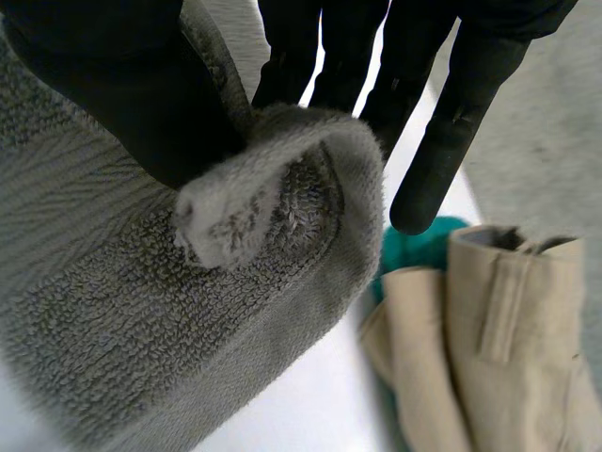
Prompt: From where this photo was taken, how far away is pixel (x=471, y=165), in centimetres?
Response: 58.5 centimetres from the camera.

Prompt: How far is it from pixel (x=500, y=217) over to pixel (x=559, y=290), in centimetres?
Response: Looks like 45.0 centimetres.

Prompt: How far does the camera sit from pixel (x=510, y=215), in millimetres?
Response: Pixel (x=510, y=215) sits about 575 millimetres away.

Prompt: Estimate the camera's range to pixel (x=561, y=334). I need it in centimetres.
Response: 18.5 centimetres from the camera.

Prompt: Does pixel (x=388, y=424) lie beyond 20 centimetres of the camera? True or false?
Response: True

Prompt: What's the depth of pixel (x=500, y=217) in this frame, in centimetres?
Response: I'd estimate 58.5 centimetres.

